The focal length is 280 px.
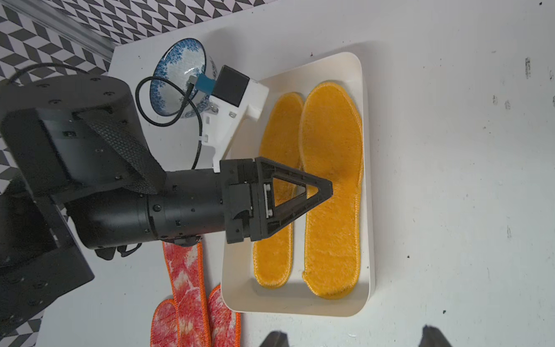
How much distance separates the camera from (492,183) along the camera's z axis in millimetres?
236

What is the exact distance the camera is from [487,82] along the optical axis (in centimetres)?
25.8

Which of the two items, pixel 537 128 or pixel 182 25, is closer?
pixel 537 128

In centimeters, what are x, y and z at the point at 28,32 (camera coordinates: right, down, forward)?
(-48.1, -26.1, 67.1)

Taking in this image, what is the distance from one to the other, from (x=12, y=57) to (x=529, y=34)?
0.863 meters

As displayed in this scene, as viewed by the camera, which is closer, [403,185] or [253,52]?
[403,185]

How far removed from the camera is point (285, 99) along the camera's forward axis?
1.314 ft

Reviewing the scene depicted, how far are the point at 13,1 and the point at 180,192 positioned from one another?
0.656m

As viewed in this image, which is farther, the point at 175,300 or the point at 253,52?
the point at 253,52

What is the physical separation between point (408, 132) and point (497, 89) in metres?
0.096

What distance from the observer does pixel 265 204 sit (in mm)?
250

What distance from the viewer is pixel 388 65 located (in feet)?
1.076

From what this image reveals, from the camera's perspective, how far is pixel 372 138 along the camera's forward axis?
317 mm

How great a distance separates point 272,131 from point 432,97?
21.3cm

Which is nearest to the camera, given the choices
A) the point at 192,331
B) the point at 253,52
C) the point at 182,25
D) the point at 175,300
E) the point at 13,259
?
the point at 13,259

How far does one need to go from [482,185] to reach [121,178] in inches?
12.19

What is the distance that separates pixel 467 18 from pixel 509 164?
16.8cm

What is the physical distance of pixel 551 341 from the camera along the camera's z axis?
0.187 m

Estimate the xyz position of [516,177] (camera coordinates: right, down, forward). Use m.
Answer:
(0.226, 0.003, 0.225)

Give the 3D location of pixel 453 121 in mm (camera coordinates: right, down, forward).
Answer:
(188, -53, 269)

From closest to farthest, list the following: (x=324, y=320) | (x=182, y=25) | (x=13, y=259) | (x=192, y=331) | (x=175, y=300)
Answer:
(x=13, y=259) → (x=324, y=320) → (x=192, y=331) → (x=175, y=300) → (x=182, y=25)

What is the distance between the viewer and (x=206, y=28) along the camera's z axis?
22.14 inches

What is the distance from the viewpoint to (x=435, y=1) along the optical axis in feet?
1.026
